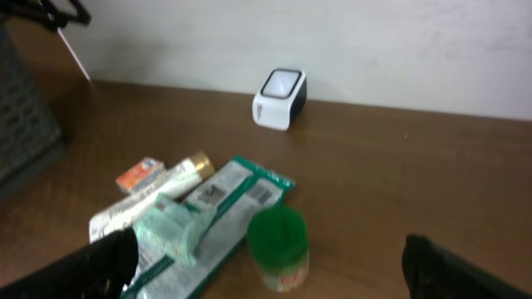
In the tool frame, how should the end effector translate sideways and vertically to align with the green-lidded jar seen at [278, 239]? 1.4 cm to the right; 12.9 cm down.
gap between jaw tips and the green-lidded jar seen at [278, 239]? 19.2 cm.
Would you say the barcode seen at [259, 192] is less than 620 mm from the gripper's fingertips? Yes.
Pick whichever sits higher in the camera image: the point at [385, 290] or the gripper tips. The gripper tips.
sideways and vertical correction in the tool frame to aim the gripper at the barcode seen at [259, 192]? 0.8 cm to the left; 16.5 cm down.
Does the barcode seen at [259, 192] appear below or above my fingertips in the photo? Above.
